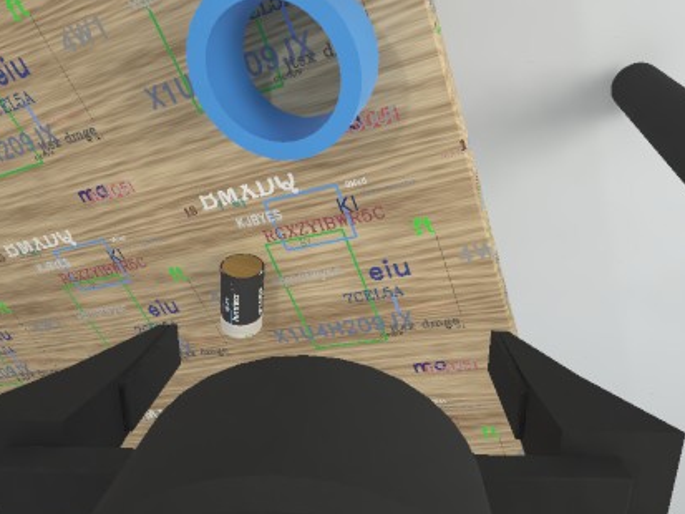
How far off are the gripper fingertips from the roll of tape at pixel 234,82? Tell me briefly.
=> Estimated at 21.2cm.
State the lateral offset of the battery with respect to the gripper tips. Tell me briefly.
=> Just about 9.0cm left.
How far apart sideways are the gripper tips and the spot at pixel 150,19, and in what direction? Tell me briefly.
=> For the spot at pixel 150,19: 13.2cm left.
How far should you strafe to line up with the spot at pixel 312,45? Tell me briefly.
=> Something like 2.7cm left.
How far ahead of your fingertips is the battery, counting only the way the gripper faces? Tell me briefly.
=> About 21.7cm.
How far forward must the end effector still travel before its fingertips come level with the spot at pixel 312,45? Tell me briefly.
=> 19.2cm in the pointing direction.
